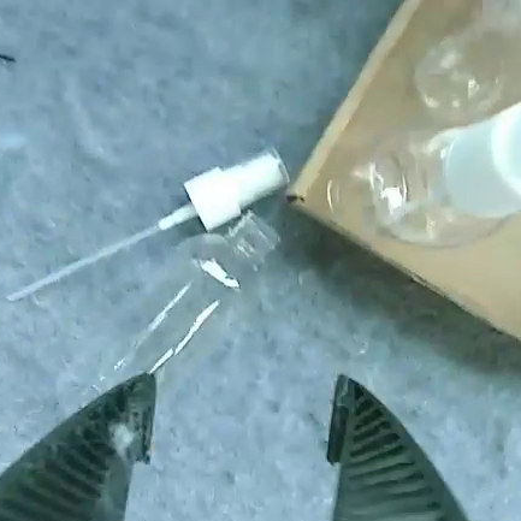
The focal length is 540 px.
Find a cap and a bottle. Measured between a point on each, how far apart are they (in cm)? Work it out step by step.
Cap: pixel (221, 193), depth: about 21.8 cm
Bottle: pixel (189, 312), depth: about 24.4 cm
Difference across the image: about 5.1 cm
Depth difference = 24.4 - 21.8 = 2.6 cm
Total distance = sqrt(difference across the image^2 + depth difference^2) = sqrt(5.1^2 + 2.6^2) = 5.7 cm
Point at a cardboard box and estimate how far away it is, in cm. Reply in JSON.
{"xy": [513, 277], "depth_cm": 22.9}
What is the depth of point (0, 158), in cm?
24.2
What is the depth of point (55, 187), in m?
0.242
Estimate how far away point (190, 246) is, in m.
0.240
